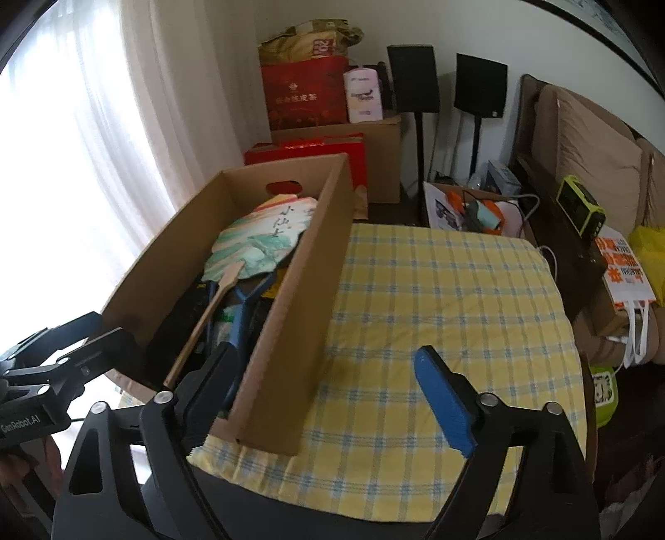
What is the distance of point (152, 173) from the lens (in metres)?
0.341

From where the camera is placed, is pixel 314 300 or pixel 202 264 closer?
pixel 314 300

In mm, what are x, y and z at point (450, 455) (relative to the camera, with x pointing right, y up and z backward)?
(113, -164, -170)

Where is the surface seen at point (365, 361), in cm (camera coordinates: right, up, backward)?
(4.1, -9.0, -25.5)

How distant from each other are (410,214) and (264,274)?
0.564m

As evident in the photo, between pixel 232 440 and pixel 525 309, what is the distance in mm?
347

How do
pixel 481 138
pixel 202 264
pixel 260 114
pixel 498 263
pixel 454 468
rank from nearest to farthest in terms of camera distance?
pixel 454 468 < pixel 498 263 < pixel 202 264 < pixel 260 114 < pixel 481 138

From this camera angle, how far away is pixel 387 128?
1.942ft

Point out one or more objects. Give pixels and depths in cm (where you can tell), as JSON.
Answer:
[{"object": "yellow checked tablecloth", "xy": [449, 298], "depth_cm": 29.0}, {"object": "painted hand fan", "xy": [260, 243], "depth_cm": 34.2}, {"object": "open cardboard box", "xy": [303, 298], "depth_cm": 20.3}, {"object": "sofa", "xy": [589, 158]}]

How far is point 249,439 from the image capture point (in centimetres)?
12.2

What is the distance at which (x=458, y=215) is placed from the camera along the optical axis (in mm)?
671

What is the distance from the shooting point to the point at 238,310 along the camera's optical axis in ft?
0.875

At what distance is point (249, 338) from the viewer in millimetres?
265

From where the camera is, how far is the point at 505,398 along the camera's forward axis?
194mm

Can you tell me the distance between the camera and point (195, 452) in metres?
0.192

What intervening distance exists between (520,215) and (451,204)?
240 millimetres

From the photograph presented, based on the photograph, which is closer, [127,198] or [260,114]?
[127,198]

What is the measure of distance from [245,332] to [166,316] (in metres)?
0.156
